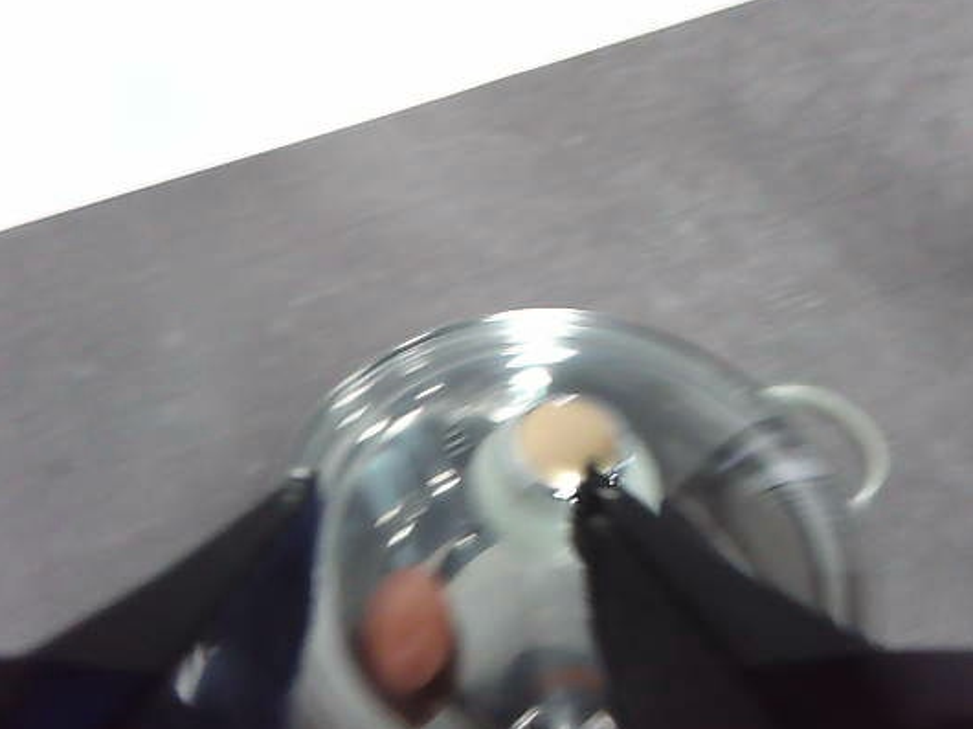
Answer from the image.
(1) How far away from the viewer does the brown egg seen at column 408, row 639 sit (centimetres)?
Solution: 34.9 cm, roughly.
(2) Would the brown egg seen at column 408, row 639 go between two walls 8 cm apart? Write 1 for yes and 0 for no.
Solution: 1
